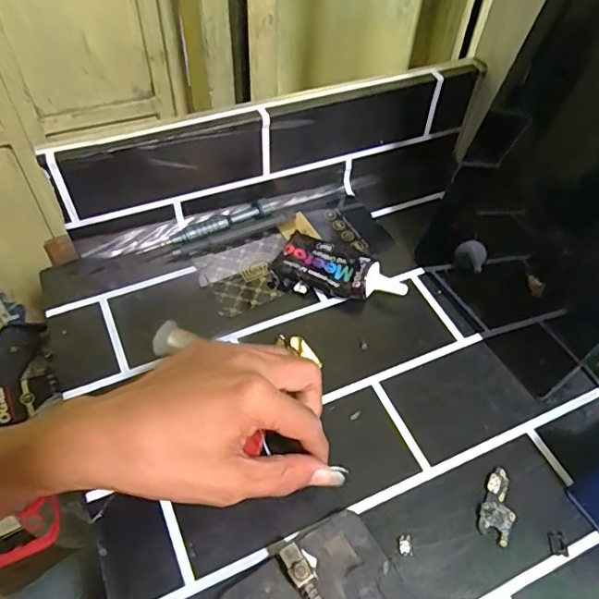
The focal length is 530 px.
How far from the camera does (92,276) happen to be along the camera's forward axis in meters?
0.400

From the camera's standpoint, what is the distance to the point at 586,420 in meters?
0.350

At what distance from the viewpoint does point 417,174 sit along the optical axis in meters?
0.488

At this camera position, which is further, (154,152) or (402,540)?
(154,152)

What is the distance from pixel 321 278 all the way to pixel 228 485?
186 mm

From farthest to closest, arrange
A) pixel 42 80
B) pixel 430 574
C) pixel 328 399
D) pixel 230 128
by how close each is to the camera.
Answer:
1. pixel 42 80
2. pixel 230 128
3. pixel 328 399
4. pixel 430 574

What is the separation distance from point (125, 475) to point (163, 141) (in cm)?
23.2

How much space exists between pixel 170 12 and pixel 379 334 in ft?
2.526

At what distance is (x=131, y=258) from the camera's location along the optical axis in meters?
0.411

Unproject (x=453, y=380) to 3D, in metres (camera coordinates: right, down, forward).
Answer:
(0.106, 0.056, 0.365)

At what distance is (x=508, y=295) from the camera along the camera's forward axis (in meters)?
0.522

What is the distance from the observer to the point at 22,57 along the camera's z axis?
32.54 inches

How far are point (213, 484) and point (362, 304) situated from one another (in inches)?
7.53

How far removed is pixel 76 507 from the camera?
0.736 meters

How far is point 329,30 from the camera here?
2.761 ft

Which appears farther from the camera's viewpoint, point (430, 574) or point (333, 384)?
point (333, 384)

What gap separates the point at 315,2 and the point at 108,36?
0.357 meters

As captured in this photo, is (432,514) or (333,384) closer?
(432,514)

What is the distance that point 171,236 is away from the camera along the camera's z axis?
1.377 ft

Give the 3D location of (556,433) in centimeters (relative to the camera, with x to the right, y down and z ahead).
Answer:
(16.6, 8.7, 34.2)

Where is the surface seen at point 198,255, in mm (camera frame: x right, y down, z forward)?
(-80, -35, 417)

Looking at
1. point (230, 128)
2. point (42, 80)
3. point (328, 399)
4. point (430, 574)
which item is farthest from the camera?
point (42, 80)

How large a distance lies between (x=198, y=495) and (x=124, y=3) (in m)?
0.878
